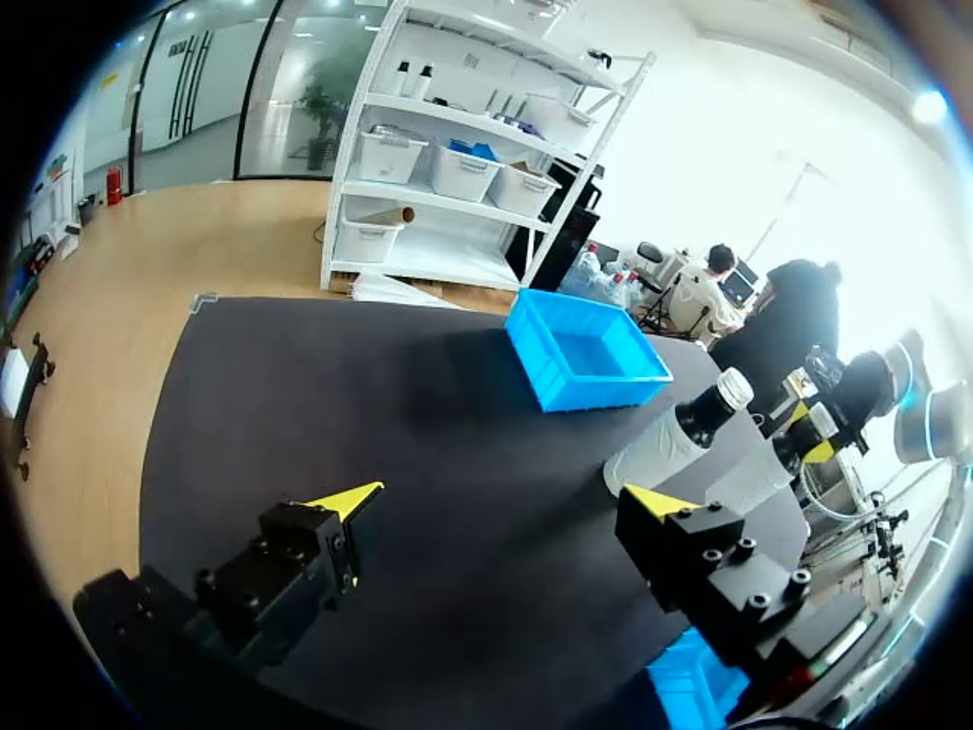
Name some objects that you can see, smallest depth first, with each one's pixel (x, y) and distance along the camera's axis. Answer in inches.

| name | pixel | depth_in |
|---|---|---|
| white bottle | [683, 434] | 10.9 |
| blue plastic bin | [575, 353] | 20.1 |
| white storage bin | [385, 157] | 41.4 |
| white metal shelf | [484, 123] | 41.9 |
| white storage bin | [563, 125] | 44.7 |
| white storage bin | [453, 174] | 46.6 |
| white metal shelf | [417, 192] | 46.7 |
| white storage bin | [354, 241] | 50.6 |
| white storage bin | [519, 190] | 52.1 |
| white metal shelf | [417, 253] | 63.5 |
| computer monitor | [738, 288] | 82.1 |

